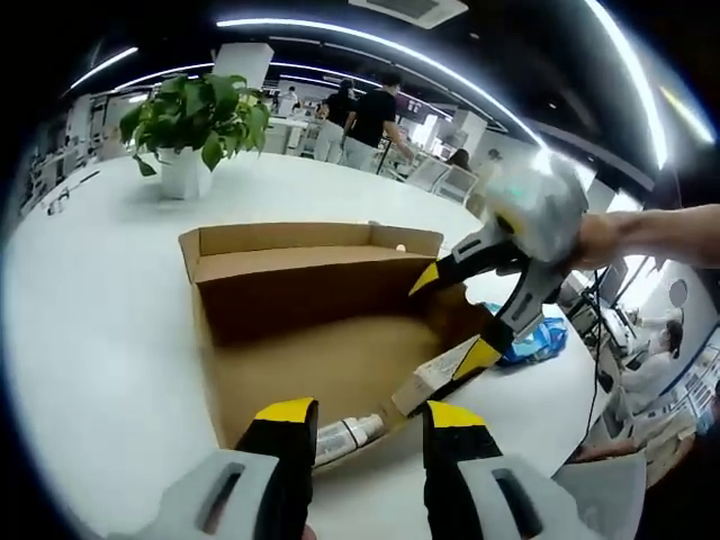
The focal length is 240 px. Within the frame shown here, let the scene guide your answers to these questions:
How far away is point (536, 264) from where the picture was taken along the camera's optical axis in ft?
0.54

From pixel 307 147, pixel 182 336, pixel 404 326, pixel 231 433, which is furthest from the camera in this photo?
pixel 307 147

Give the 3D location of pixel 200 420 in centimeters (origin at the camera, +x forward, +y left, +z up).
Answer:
(14.6, 15.0, -11.3)

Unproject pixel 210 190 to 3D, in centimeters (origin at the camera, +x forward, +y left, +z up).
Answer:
(43.6, 38.5, 24.3)

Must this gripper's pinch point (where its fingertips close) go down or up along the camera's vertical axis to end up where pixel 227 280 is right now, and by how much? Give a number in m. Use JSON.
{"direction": "up", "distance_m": 0.059}

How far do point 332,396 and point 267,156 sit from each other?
913mm

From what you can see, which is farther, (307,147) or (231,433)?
(307,147)

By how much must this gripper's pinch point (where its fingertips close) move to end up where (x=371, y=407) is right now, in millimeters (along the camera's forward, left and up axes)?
(92, -3, -65)

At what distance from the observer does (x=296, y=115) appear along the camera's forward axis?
365.7cm

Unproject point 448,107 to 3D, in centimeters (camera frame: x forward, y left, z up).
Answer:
(423.7, -187.9, 448.0)

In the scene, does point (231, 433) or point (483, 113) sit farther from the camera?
point (483, 113)

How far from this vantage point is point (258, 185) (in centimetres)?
53.0

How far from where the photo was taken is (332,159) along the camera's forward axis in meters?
2.39

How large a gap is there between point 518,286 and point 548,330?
1.073 ft

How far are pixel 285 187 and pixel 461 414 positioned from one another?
2.108 ft

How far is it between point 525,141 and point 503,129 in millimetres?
649

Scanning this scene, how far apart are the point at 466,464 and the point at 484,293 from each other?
496 millimetres

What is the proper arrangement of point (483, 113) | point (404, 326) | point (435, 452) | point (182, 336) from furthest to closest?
point (483, 113) → point (404, 326) → point (182, 336) → point (435, 452)

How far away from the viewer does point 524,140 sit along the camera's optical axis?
135.53 inches

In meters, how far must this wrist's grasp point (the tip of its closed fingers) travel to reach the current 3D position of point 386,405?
0.12

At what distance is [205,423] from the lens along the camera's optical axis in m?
0.15

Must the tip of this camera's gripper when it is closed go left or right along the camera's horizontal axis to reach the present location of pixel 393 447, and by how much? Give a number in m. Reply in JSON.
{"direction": "right", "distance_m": 0.024}

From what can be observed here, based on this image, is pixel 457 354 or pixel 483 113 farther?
pixel 483 113

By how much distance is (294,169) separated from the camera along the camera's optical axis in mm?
706

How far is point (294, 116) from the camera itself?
3652 millimetres

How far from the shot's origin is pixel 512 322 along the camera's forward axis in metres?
0.17

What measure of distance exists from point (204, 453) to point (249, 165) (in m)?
0.79
